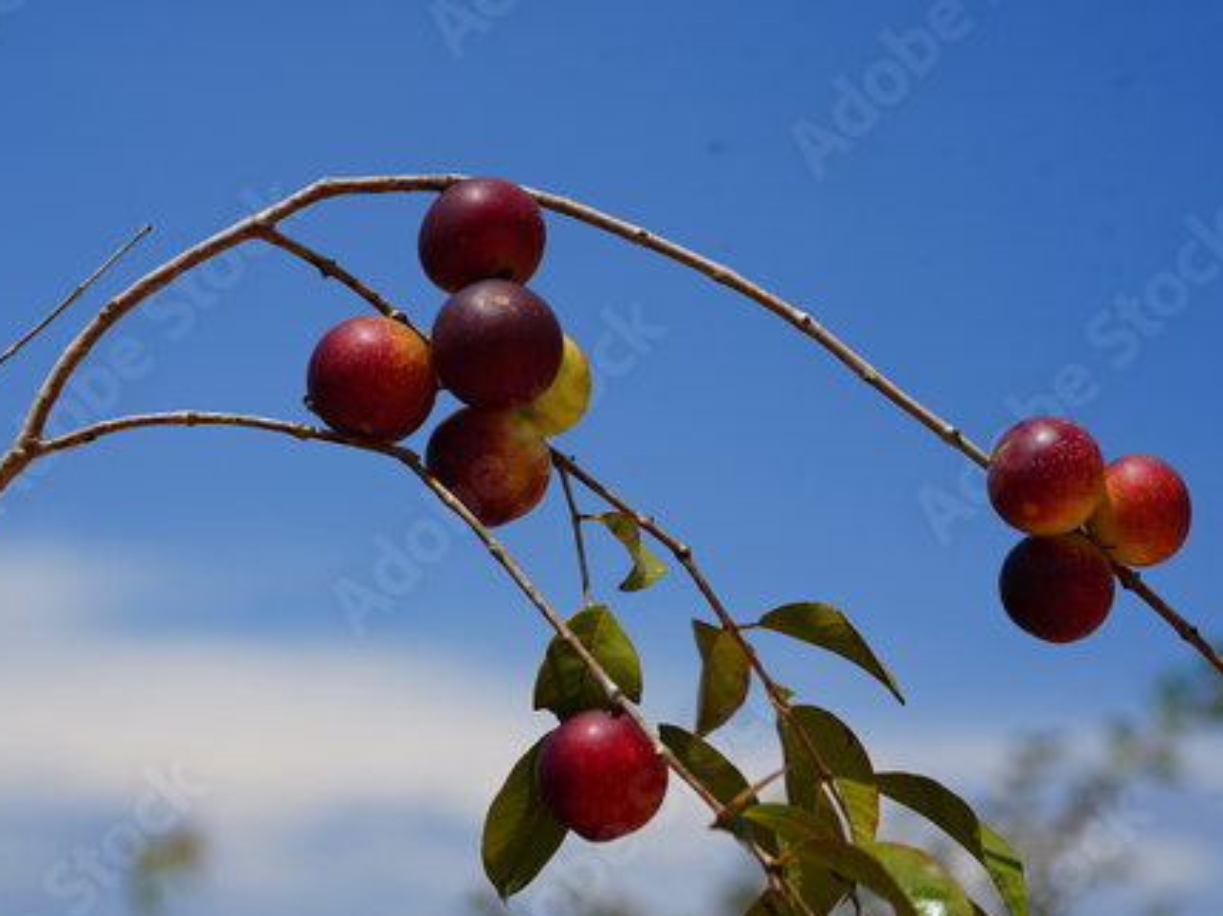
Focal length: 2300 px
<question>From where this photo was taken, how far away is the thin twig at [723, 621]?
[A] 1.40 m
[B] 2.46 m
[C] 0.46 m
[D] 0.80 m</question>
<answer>C</answer>
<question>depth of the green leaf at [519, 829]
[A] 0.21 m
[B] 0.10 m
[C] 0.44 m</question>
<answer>C</answer>
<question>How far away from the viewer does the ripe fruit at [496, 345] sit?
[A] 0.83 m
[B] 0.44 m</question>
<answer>B</answer>
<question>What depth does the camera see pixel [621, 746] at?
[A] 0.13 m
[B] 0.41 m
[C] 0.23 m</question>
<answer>B</answer>
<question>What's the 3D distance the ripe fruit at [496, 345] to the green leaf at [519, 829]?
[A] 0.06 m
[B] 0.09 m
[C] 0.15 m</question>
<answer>B</answer>
